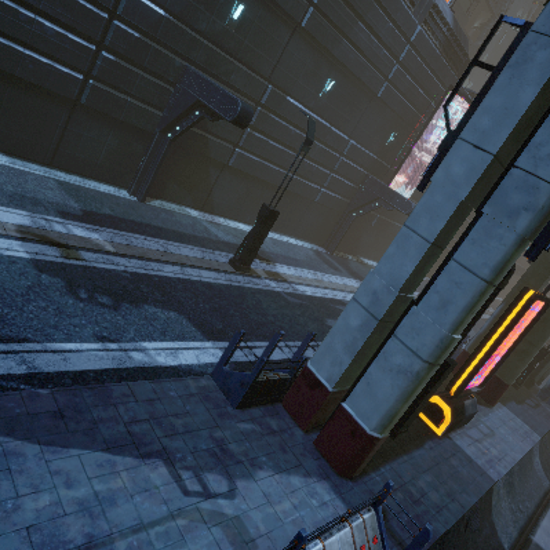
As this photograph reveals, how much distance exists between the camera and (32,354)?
25.2 ft

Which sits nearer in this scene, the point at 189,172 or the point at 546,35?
the point at 546,35

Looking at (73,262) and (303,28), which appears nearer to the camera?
(73,262)

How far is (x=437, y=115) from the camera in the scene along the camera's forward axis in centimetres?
2475

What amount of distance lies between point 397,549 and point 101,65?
14.8 metres

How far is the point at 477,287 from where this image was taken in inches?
282

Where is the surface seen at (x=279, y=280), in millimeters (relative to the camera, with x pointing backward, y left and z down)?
(-16943, -245, 218)

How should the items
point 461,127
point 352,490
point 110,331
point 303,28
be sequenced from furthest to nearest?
point 303,28 > point 110,331 > point 352,490 > point 461,127

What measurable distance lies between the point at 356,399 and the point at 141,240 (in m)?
8.37

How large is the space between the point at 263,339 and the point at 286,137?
10789 mm

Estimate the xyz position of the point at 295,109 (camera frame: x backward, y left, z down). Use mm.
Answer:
(-18916, -979, -7059)

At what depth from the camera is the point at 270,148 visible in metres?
19.4

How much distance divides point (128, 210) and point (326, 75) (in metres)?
10.3

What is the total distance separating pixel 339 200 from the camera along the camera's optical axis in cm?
2416

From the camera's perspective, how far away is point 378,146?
23.7 meters

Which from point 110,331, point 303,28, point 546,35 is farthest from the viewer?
point 303,28

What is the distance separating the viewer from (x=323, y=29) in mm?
17404

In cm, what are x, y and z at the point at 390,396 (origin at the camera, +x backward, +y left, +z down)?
(-796, -217, 225)

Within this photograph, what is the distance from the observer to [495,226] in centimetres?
708

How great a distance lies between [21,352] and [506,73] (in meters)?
9.31

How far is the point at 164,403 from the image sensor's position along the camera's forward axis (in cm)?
813

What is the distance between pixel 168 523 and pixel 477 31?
5294cm

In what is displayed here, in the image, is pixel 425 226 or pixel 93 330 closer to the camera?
pixel 425 226
